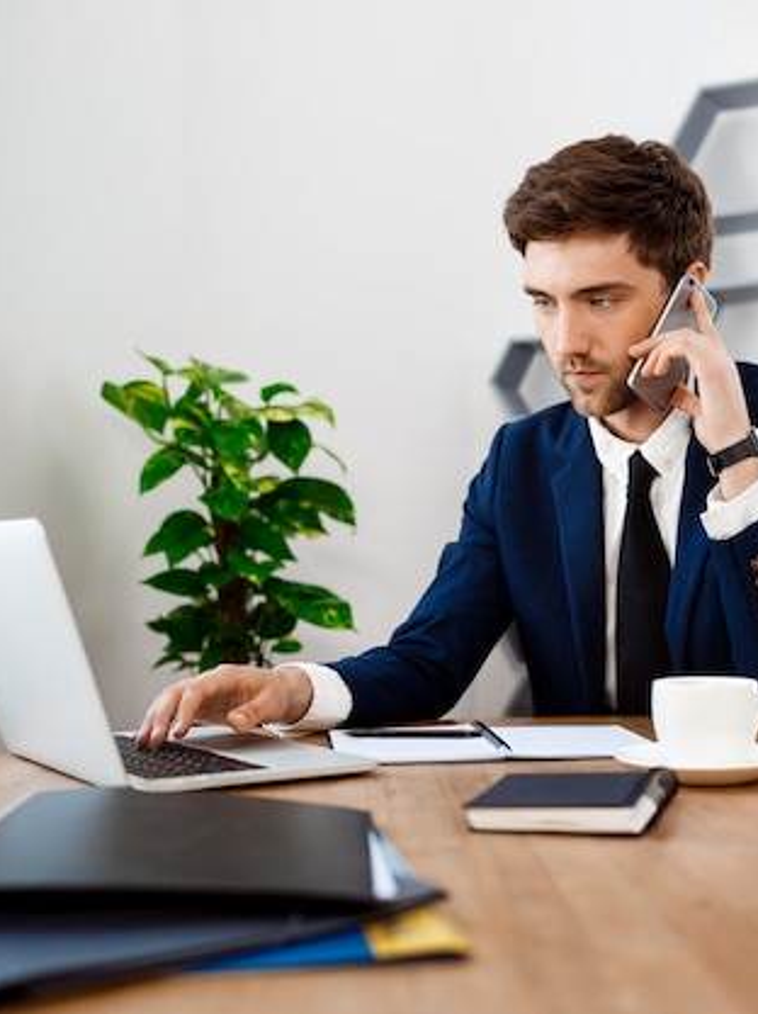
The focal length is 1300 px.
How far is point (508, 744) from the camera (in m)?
1.363
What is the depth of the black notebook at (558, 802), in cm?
93.5
